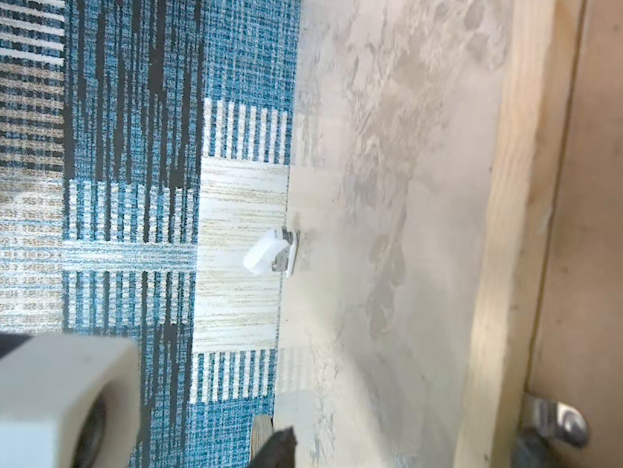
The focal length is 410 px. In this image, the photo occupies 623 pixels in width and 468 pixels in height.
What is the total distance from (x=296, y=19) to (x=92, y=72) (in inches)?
9.83

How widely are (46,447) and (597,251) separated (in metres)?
0.10

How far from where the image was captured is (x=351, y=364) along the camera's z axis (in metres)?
0.26

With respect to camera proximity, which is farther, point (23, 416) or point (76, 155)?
point (76, 155)

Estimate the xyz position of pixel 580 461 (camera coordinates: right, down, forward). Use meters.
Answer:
(0.056, 0.045, 0.076)

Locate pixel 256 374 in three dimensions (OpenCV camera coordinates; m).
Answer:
(-0.073, 0.193, 0.642)

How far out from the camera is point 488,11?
12.5cm

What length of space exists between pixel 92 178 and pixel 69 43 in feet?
0.47

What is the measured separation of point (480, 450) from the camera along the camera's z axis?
0.10m

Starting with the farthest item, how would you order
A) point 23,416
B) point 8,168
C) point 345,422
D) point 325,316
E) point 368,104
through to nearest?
point 8,168
point 325,316
point 345,422
point 368,104
point 23,416

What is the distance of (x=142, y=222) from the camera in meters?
0.58

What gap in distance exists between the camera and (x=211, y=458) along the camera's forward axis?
25.60 inches

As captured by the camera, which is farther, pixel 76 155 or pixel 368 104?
pixel 76 155

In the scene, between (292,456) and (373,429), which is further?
(373,429)

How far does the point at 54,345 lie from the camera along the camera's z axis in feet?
0.33

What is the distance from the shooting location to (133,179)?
1.851 ft

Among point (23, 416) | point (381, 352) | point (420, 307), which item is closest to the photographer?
point (23, 416)

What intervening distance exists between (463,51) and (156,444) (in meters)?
0.65

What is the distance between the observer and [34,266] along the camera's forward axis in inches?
22.30

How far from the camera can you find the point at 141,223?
57.6cm

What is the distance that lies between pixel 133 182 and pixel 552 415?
21.97 inches

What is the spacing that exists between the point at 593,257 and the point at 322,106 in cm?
31.0

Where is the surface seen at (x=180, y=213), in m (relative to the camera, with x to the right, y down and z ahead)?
(-0.161, -0.026, 0.583)
